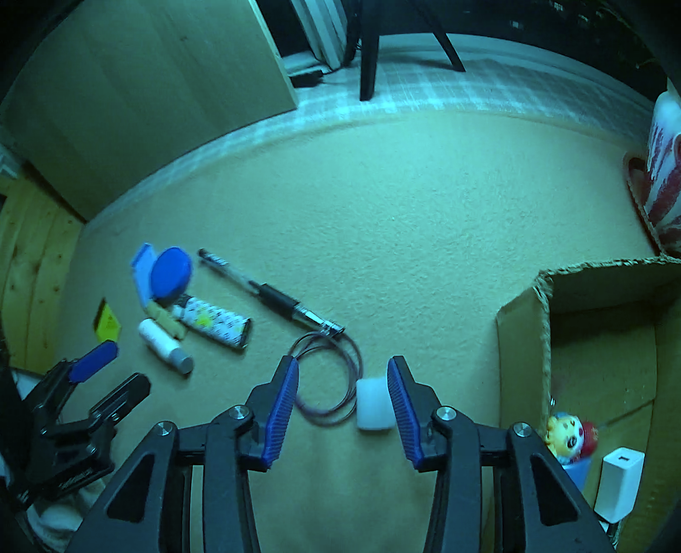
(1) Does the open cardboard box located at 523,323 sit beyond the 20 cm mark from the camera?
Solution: No.
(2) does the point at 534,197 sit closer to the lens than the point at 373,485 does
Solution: No.
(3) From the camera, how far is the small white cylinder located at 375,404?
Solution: ~13.4 cm.
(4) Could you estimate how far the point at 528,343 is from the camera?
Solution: ~8.8 cm.
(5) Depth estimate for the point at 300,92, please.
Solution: ~26.1 cm.
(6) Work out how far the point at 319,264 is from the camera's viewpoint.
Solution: ~17.8 cm.
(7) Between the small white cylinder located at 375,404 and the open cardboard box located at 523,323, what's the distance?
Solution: ~8.7 cm.
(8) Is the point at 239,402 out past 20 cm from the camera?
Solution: No.
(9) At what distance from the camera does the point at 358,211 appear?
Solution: ~18.2 cm.
